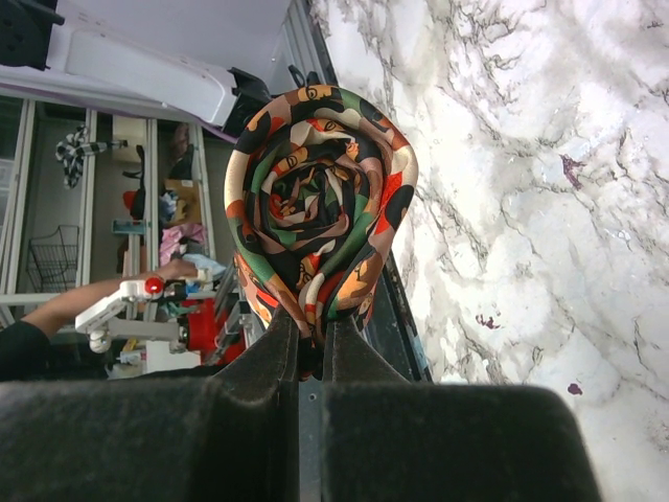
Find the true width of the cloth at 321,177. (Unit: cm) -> 5.2
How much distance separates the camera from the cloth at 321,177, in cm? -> 14.1
